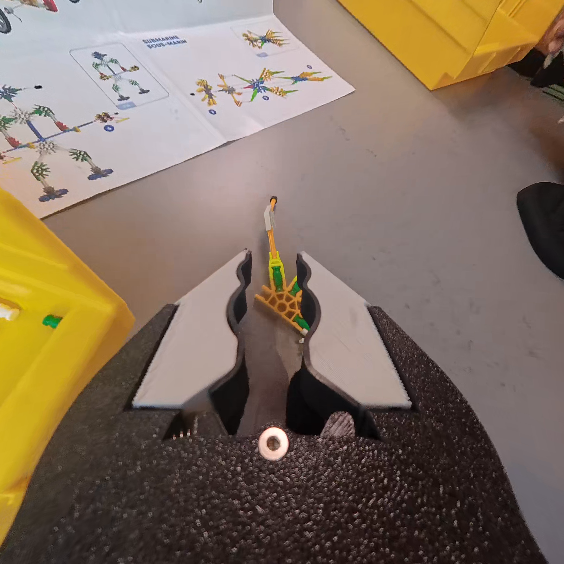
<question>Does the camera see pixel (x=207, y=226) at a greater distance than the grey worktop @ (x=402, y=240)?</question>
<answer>no</answer>
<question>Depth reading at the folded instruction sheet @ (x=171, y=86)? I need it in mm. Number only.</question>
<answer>228</answer>
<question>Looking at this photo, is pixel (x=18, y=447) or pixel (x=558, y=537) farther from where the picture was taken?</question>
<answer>pixel (x=558, y=537)</answer>
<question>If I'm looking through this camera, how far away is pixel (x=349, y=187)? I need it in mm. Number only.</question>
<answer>238</answer>
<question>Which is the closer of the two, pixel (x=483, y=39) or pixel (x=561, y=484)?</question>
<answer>pixel (x=561, y=484)</answer>
